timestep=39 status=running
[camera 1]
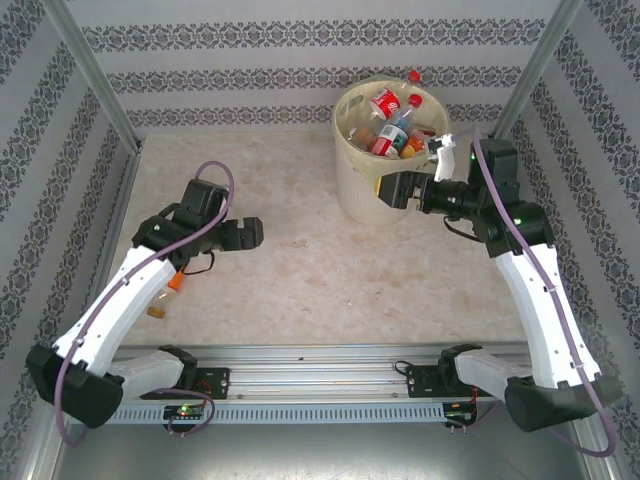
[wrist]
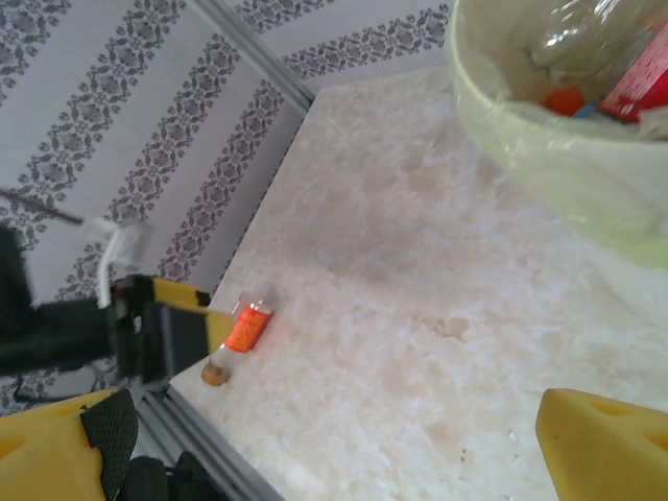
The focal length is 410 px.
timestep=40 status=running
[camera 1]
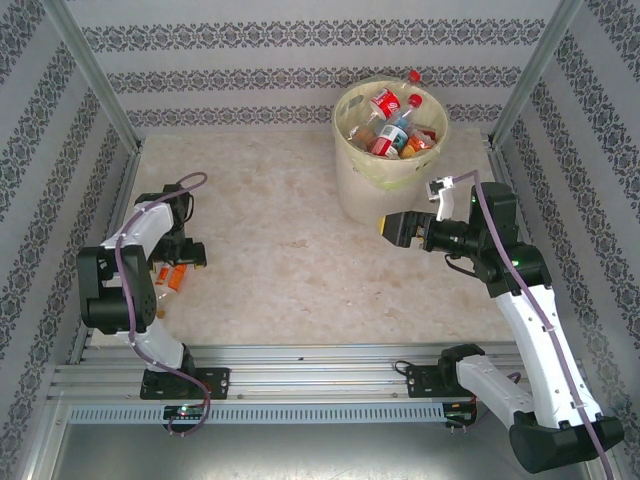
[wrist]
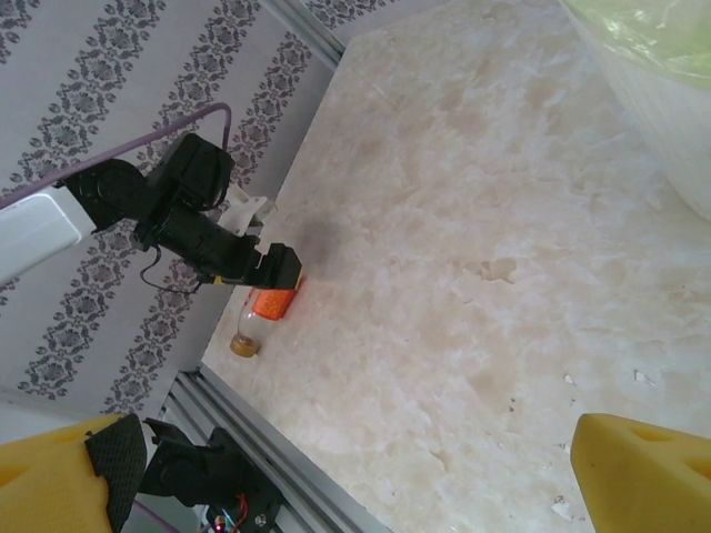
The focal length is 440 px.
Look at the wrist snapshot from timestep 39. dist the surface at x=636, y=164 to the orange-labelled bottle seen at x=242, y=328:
581 mm
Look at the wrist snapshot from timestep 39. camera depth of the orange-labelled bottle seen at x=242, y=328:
645 mm
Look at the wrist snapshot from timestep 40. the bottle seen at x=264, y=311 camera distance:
638 mm
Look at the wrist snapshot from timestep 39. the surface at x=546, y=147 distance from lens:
160 mm
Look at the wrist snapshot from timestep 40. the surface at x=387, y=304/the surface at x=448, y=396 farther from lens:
The surface at x=387, y=304
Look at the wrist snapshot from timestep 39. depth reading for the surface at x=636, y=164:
140 mm
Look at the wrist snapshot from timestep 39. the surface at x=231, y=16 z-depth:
803 mm
